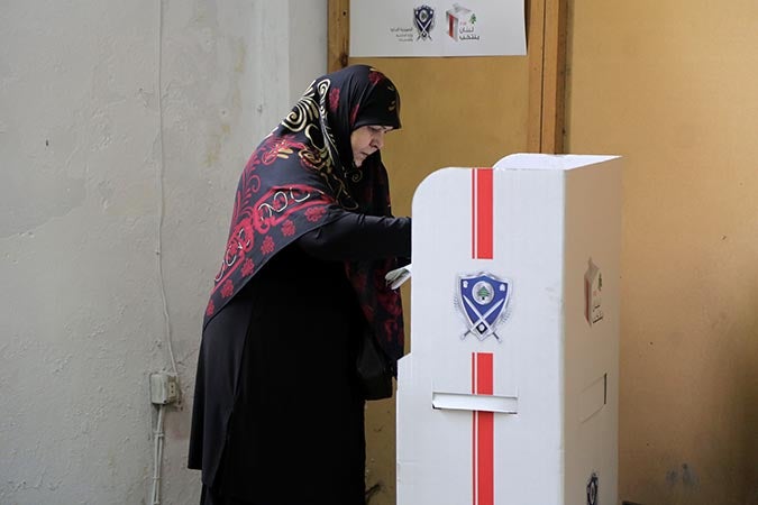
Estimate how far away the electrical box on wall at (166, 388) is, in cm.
591.8
